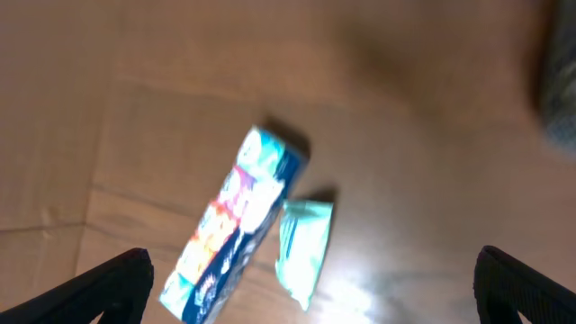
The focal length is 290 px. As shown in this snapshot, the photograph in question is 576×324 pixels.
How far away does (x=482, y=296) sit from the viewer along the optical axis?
7.8 cm

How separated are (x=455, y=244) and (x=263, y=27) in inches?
15.39

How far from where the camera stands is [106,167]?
504mm

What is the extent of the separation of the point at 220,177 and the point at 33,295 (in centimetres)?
35.4

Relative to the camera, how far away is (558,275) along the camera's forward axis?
12.22 inches

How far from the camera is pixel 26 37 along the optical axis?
392mm

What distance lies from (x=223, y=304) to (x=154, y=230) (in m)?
0.162

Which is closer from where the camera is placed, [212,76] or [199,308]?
[199,308]

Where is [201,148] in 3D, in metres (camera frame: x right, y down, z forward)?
(-0.137, -0.022, 0.451)

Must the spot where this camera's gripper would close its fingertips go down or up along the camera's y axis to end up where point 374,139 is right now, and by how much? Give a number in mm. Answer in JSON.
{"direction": "up", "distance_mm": 64}

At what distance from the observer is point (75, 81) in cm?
45.7

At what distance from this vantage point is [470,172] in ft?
1.122

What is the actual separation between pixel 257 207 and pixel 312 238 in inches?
2.94

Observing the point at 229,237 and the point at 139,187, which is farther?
the point at 139,187

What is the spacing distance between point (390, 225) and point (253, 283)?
20.4cm

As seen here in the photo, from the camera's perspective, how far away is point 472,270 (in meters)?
0.082

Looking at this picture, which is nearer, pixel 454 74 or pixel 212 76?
pixel 454 74

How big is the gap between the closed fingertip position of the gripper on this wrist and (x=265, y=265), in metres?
0.332

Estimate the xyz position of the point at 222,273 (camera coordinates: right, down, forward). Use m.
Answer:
(-0.084, 0.139, 0.365)

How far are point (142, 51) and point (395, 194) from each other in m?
0.469

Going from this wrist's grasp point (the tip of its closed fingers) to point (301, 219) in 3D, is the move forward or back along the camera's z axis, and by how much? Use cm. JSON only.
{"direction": "forward", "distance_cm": 25.3}

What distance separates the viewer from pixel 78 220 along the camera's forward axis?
501mm

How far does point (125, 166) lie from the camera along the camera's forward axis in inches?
19.35

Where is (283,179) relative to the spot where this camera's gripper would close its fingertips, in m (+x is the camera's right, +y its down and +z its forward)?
(-0.007, -0.013, 0.259)

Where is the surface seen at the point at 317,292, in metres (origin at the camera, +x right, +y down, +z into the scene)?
(0.036, 0.171, 0.384)
